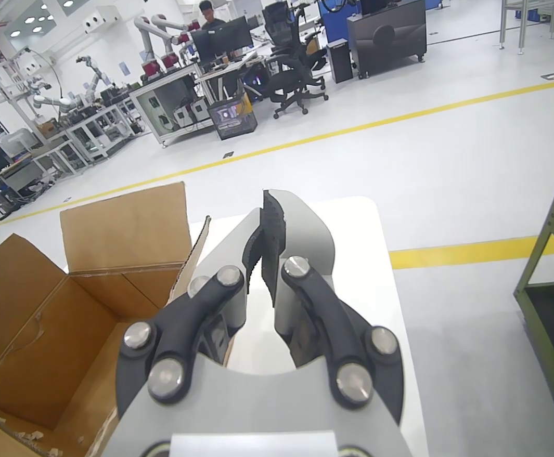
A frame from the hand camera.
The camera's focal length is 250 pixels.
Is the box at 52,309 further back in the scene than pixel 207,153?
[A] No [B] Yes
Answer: [A]
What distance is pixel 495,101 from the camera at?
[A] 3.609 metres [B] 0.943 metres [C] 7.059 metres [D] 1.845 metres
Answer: [D]
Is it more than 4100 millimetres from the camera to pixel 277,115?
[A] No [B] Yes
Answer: [A]
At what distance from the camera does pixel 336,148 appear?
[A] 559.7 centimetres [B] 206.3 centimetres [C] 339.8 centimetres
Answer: [B]
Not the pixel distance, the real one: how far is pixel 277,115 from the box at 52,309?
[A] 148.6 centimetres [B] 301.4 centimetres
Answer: [B]
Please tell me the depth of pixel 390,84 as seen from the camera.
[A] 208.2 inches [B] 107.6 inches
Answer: [B]
